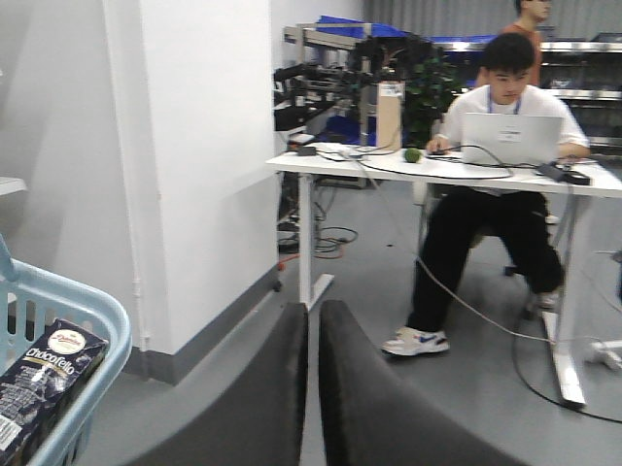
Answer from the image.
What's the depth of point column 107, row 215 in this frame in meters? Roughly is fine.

1.6 m

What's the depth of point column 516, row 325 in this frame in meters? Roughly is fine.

2.1 m

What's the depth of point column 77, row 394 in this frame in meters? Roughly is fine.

0.3 m

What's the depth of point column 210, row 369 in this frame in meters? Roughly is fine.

1.8 m

